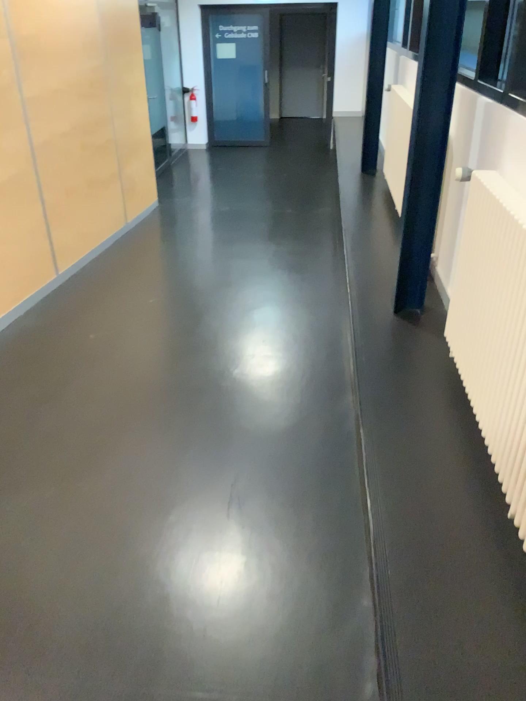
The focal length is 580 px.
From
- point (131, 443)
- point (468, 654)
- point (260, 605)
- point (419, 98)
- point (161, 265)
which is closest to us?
point (468, 654)

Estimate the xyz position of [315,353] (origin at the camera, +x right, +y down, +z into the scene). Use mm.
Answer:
(286, 56, 3145)

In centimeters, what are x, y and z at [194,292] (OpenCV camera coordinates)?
(-47, -35, 405)

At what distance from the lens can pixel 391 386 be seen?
2.53 meters

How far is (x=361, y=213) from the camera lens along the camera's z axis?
486 cm

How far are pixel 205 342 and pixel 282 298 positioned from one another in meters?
0.80

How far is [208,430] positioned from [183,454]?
197mm

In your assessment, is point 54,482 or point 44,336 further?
point 44,336

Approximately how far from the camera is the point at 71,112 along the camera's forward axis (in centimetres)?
425

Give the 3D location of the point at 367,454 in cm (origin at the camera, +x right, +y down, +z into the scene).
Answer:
(39, 42, 218)

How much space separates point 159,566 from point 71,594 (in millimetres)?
259

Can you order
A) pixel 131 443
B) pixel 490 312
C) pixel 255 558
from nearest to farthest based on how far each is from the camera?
pixel 255 558, pixel 490 312, pixel 131 443

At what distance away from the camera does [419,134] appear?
113 inches

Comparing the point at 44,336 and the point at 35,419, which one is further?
the point at 44,336

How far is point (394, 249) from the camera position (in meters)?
3.96

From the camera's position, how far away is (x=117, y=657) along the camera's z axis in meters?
1.51

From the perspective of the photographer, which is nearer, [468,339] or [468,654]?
[468,654]

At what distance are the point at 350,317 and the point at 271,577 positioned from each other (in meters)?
1.89

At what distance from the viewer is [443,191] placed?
9.32 ft

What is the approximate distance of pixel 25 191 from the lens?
3592 mm

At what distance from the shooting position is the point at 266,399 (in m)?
2.72

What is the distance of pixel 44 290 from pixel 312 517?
9.30 ft

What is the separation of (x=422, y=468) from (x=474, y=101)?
5.44 ft
